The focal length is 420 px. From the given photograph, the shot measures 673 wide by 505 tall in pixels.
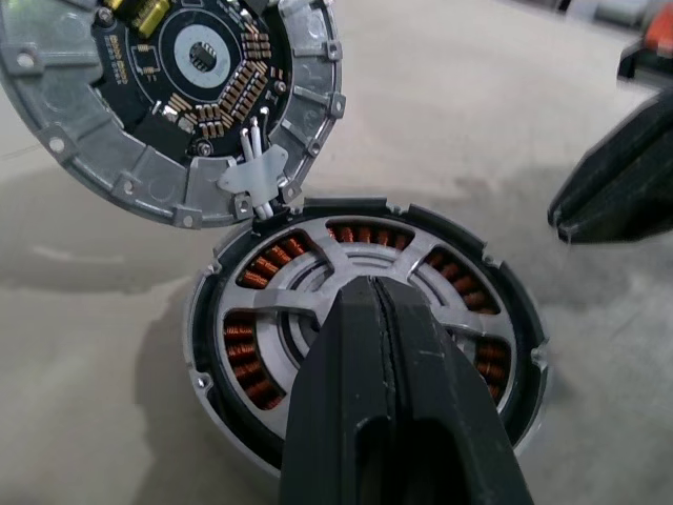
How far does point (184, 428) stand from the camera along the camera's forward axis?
0.367 ft

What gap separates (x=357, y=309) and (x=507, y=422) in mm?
55

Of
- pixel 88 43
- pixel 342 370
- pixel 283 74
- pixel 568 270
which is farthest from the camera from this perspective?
pixel 568 270

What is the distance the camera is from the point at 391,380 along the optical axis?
63mm

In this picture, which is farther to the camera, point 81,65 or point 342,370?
point 81,65

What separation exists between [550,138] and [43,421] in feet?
0.88

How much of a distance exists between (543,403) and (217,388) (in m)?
0.08

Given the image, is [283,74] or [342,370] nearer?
[342,370]

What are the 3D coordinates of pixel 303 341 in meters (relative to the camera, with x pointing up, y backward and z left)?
(-0.023, -0.107, 0.009)

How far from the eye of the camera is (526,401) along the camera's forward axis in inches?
4.12

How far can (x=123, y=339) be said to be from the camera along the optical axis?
12.8cm

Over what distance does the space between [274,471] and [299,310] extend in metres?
0.04

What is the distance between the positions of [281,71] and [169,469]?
11.7 centimetres

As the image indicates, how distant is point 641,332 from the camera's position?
150 mm

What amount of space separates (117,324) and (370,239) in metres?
0.09

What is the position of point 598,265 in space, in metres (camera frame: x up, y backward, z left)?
(-0.005, -0.173, -0.110)

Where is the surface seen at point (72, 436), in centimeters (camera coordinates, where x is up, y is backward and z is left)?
(-4.8, -10.8, 7.0)

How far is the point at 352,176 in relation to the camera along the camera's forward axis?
7.76 inches

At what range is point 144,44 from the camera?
0.346 ft

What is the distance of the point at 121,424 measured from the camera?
0.365 feet

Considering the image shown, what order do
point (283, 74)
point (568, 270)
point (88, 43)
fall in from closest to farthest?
point (88, 43) → point (283, 74) → point (568, 270)

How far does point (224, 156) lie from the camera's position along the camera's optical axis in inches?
4.78
